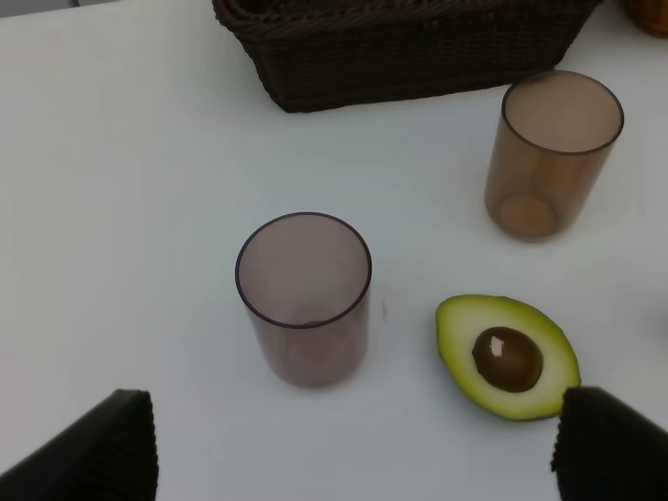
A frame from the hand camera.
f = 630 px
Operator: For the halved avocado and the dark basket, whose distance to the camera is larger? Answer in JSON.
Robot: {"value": "dark basket"}
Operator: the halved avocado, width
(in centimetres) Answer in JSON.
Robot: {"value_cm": 7.4}
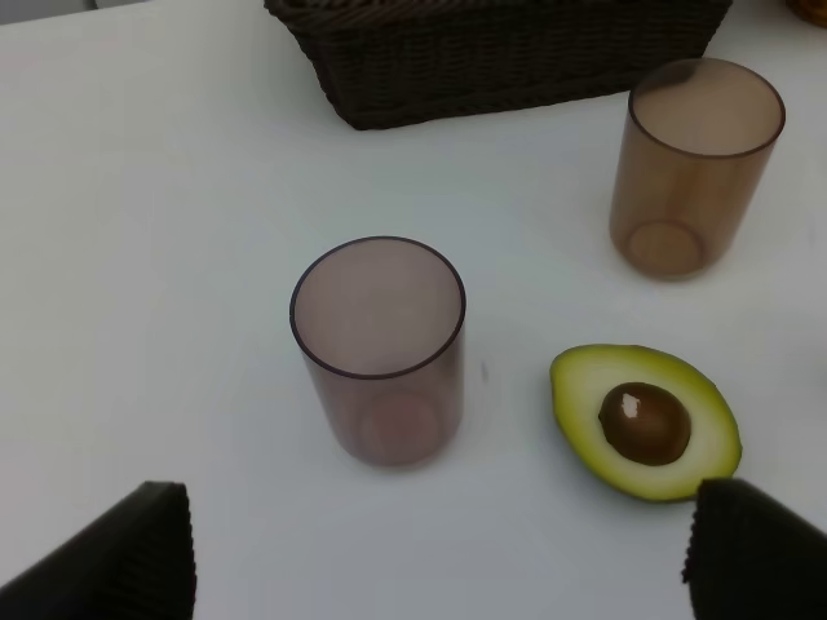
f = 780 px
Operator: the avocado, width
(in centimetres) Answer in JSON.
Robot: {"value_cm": 7.6}
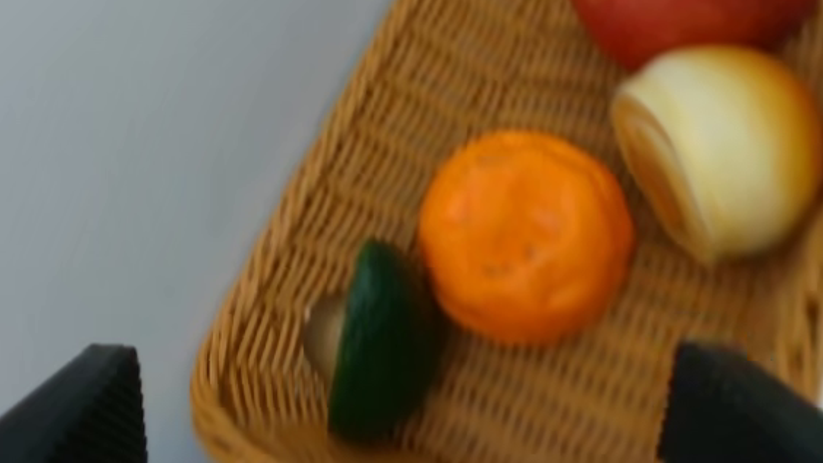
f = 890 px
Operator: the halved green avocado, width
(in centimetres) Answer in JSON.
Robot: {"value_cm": 4.8}
